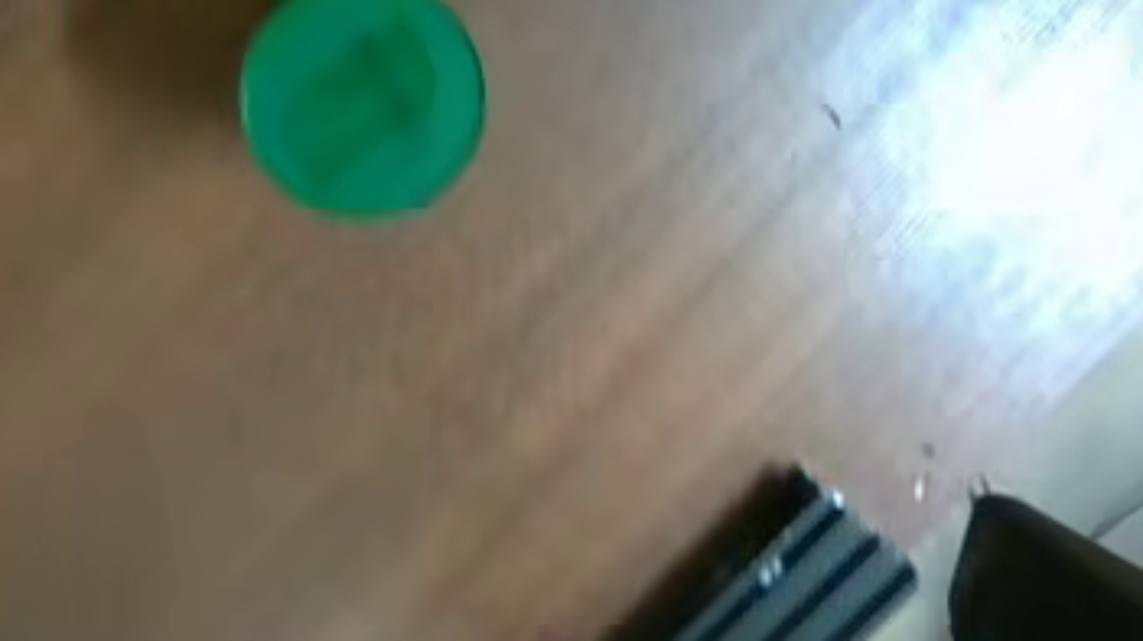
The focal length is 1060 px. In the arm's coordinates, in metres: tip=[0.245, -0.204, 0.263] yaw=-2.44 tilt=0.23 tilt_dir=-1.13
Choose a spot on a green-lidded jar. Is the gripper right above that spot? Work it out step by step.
Green-lidded jar: pixel (366, 69)
Going straight down, the gripper lands at: (377, 153)
Offset right in the picture ≈ -0.003 m
Offset up in the picture ≈ 0.022 m
Picture right, in the arm's axes = (cos(yaw), sin(yaw)) = (cos(-2.44), sin(-2.44)) = (-0.764, -0.645)
Picture up, in the arm's axes = (-sin(yaw), cos(yaw)) = (0.645, -0.764)
Move = offset right · picture right + offset up · picture up = -0.003 · (-0.764, -0.645) + 0.022 · (0.645, -0.764) = (0.016, -0.015) m
Target = tip + move = (0.245, -0.204) + (0.016, -0.015) = (0.261, -0.219) m
Distance to move = √(0.016² + (-0.015)²) = 0.022 m
Lined up (within 0.02 m)? 0.022 ≥ 0.02, so no
